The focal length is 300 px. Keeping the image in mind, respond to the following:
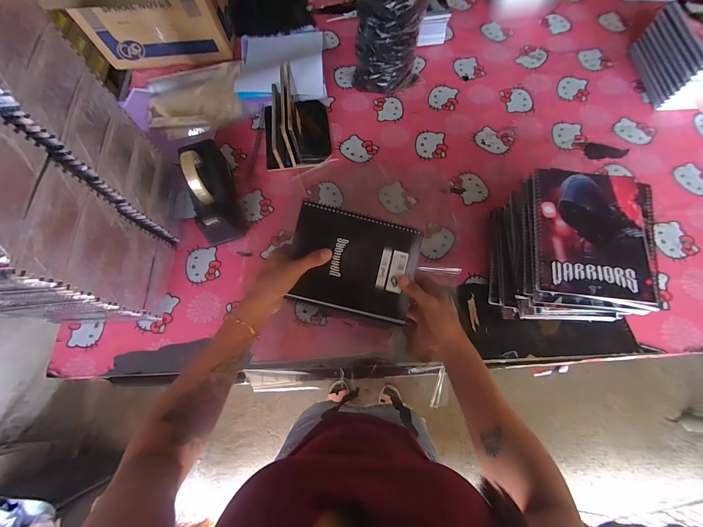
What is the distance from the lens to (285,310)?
58.5cm

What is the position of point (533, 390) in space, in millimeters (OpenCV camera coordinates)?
(835, 584, 1365)

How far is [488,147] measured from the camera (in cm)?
71.1

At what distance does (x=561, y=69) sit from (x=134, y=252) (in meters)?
1.101

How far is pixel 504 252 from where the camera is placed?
55.0cm

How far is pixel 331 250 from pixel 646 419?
1.771 m

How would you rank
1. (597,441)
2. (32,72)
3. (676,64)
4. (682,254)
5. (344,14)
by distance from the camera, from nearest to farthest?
(32,72), (682,254), (676,64), (344,14), (597,441)

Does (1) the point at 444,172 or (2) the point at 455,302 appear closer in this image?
(2) the point at 455,302

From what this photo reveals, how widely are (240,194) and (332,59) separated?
498 mm

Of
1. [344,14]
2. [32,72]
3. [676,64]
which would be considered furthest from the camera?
[344,14]

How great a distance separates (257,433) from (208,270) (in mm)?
988

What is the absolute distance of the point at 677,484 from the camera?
1.259 metres

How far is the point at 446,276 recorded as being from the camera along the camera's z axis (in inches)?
23.77

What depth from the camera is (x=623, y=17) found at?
2.737ft

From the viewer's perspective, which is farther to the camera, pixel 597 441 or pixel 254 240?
pixel 597 441

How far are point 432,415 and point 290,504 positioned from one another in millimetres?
1249

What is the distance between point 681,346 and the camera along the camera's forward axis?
53.9 cm

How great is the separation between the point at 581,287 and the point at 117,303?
2.324ft

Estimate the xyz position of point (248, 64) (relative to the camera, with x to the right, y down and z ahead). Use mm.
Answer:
(-296, -570, 851)

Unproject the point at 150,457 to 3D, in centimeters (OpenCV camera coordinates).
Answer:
(-22.4, 21.6, 33.1)

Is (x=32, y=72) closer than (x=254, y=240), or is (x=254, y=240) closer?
(x=32, y=72)

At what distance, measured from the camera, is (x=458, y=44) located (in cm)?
84.1

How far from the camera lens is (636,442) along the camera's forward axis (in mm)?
1323
